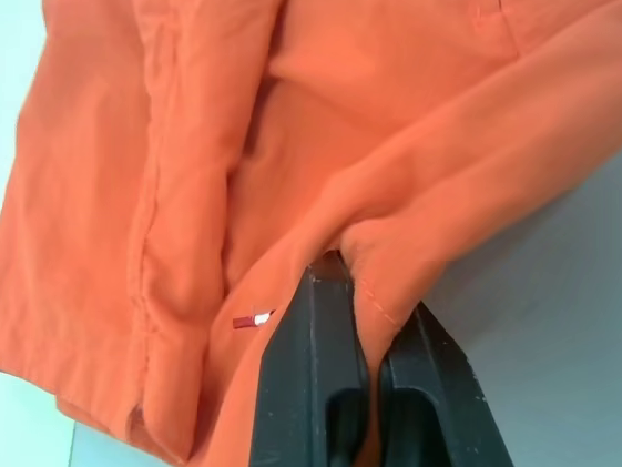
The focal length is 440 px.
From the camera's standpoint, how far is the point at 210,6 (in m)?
0.135

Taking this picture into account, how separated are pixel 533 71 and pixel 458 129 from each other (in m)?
0.015

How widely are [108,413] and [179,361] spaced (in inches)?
2.01

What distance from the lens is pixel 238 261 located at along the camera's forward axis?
0.142 metres

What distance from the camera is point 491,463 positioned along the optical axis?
0.181 feet

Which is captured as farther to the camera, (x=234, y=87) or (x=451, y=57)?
(x=234, y=87)

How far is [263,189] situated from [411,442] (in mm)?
96

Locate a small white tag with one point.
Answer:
(263, 320)

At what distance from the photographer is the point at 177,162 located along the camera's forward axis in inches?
5.45

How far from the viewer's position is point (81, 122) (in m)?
0.181

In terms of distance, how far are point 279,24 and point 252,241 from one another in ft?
0.233

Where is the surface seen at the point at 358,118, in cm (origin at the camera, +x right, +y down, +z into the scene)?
(1.2, -3.0, 11.2)

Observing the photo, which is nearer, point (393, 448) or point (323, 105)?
point (393, 448)

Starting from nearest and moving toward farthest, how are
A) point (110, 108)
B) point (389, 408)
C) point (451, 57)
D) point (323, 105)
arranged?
point (389, 408) < point (451, 57) < point (323, 105) < point (110, 108)

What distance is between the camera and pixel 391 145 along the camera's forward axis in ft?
0.290

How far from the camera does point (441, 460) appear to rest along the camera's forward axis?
57 millimetres

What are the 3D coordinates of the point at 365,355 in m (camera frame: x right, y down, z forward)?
(0.008, 0.018, 0.065)

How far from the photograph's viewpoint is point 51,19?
182mm
